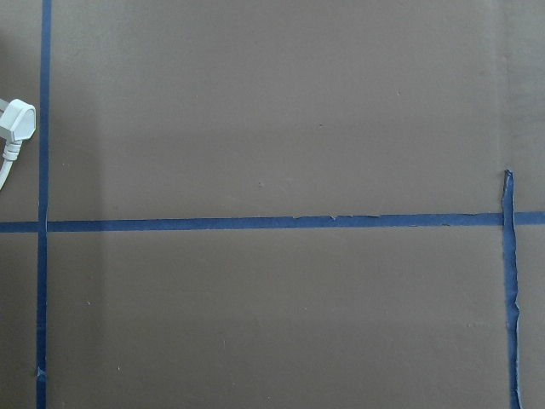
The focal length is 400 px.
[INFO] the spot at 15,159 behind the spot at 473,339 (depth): 6 cm
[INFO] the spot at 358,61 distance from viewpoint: 33 cm
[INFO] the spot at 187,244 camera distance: 35 cm
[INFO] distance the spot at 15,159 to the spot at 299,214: 27 cm
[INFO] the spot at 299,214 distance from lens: 33 cm
